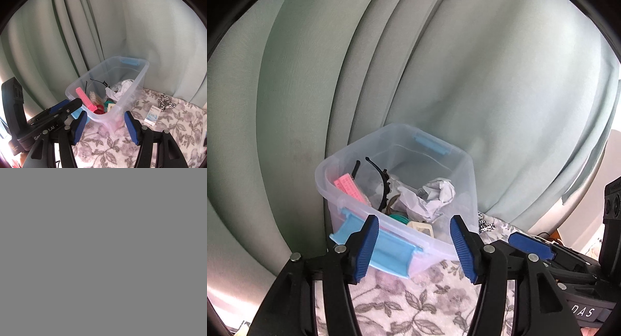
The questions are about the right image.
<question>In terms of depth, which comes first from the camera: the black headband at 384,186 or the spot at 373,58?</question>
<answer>the spot at 373,58</answer>
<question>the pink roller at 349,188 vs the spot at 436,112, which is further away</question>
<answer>the spot at 436,112</answer>
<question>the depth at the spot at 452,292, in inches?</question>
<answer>9.6in</answer>
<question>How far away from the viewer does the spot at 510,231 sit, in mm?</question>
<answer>454mm</answer>
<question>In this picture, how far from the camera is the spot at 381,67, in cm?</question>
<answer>23.3cm</answer>
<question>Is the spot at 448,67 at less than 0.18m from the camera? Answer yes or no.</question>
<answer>no</answer>
